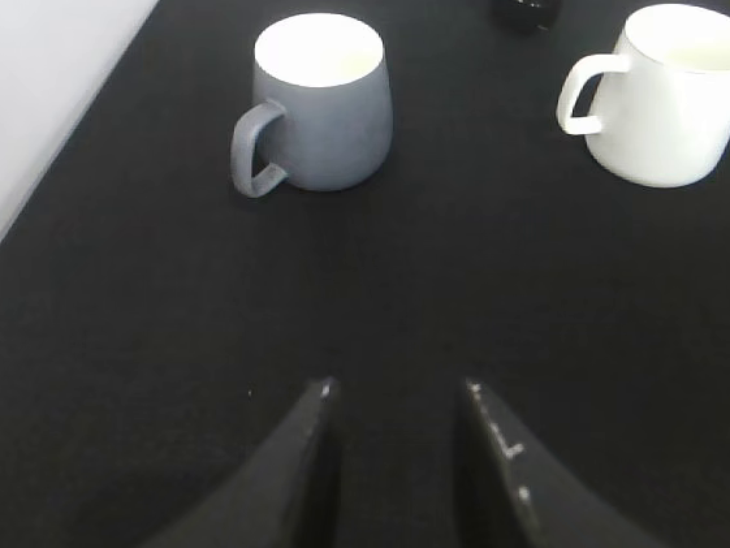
Using depth, how far is the point at column 48, row 185 from the grey mug at pixel column 315, row 107 (millimeters)?
182 mm

How far do you reckon the point at column 43, row 514 is from the point at column 181, row 145 (millimeters)?
246 mm

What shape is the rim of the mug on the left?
Its rim is round, though it looks oval from this angle.

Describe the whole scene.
A grey mug with a white inside and a white mug stand near the top of a black surface, both with their handles toward the left. Part of a shiny dark object shows at the top edge between them, and a pale area fills the upper left corner. Two dark, blurry gripper fingers reach in from the bottom, with empty space between them.

What's the distance to the grey mug at pixel column 315, row 107 from the camera position (millimeters)?
349 mm

Would you say the point at column 696, row 137 lies more than 160 mm from where the camera is?
yep

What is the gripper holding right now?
Nothing, it's empty.

